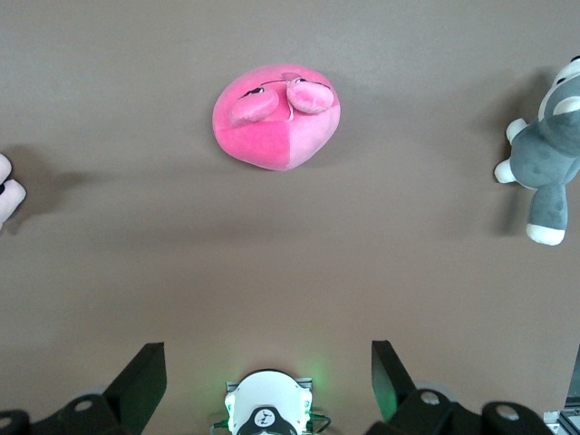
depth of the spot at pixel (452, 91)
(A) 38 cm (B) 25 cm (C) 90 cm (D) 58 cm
D

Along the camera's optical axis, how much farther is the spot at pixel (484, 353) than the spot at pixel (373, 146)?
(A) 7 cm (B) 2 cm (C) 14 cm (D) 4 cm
C

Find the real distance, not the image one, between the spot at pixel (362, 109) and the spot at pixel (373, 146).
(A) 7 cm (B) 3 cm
A

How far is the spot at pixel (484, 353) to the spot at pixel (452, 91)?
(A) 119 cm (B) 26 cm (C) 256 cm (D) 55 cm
D

